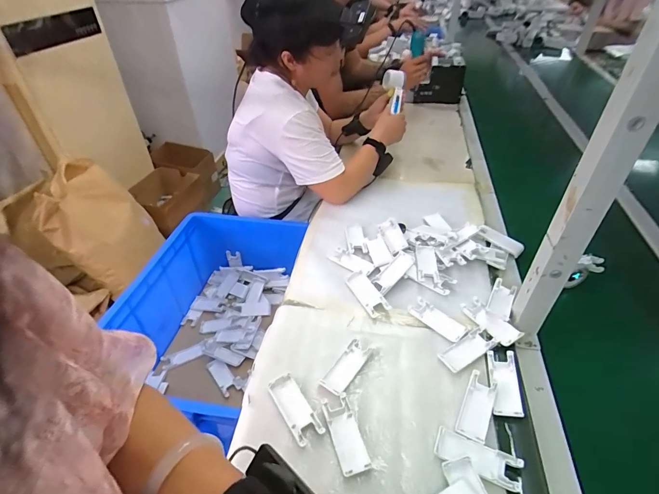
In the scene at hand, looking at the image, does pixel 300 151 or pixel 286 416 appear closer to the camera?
pixel 286 416

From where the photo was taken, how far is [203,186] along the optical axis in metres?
2.126

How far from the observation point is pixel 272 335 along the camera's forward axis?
0.622 m

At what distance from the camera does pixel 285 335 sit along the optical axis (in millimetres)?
621

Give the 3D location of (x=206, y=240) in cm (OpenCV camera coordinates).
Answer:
(-34.7, -1.7, 102.0)

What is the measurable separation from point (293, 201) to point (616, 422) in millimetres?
866

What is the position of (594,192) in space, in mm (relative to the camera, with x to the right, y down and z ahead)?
(337, -70, 461)

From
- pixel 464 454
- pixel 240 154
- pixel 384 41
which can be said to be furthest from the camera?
pixel 384 41

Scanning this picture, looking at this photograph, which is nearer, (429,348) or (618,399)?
(429,348)

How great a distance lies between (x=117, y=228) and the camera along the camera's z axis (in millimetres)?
1324

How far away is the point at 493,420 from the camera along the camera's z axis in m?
0.511

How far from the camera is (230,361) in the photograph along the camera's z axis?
0.880 meters

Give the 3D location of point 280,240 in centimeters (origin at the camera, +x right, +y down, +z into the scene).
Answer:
(-13.4, -1.8, 99.5)

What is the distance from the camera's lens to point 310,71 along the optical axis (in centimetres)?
96.0

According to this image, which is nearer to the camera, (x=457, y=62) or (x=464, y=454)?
(x=464, y=454)

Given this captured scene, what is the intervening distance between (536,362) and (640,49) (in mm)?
449

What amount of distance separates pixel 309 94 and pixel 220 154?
101.2cm

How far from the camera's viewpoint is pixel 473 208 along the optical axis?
95.1 centimetres

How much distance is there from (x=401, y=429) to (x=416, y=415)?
0.029m

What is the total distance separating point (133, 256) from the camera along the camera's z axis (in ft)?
4.337

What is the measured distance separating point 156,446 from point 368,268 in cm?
49.1

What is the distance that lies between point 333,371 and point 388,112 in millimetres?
730

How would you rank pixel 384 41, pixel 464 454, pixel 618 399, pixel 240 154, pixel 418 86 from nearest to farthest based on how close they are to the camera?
pixel 464 454, pixel 618 399, pixel 240 154, pixel 418 86, pixel 384 41
